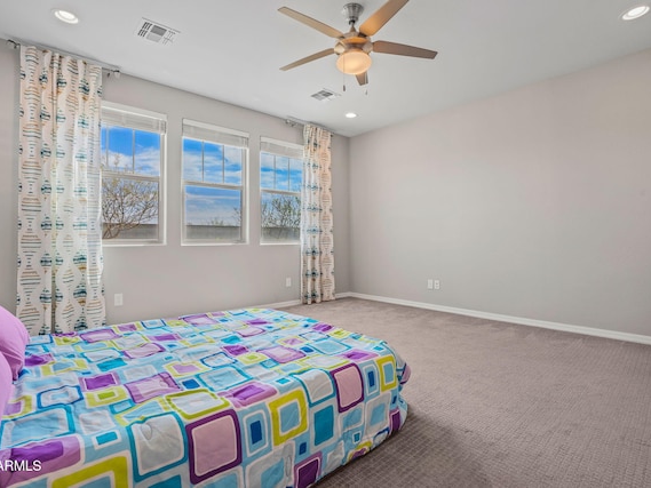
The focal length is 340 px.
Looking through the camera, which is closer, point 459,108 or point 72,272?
point 72,272

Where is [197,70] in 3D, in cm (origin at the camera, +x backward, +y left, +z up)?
(-366, 138, 187)

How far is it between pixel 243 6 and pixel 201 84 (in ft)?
5.07

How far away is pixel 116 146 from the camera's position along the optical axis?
3838 mm

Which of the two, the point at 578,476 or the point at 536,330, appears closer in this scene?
the point at 578,476

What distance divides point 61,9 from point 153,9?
733mm

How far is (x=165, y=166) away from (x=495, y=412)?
4.05 metres

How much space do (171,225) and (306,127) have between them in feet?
8.46

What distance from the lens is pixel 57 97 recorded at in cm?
330

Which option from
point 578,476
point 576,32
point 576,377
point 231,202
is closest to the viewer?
point 578,476

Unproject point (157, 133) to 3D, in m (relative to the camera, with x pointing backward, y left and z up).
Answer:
(-4.01, 1.98, 1.31)

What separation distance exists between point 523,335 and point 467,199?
189 cm

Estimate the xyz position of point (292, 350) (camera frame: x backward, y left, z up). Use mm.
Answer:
(-1783, 174, -558)

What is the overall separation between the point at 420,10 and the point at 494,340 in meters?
3.09

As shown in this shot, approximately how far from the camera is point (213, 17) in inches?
110

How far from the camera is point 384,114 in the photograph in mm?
5026

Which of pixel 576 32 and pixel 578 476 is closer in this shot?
pixel 578 476

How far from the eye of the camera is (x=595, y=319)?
3.63 metres

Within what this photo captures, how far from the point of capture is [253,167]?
4834 mm

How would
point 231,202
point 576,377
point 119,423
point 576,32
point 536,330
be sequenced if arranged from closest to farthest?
point 119,423 < point 576,377 < point 576,32 < point 536,330 < point 231,202

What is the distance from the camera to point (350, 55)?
2591 mm

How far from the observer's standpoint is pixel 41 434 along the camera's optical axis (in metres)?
1.01

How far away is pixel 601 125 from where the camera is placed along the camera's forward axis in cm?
360
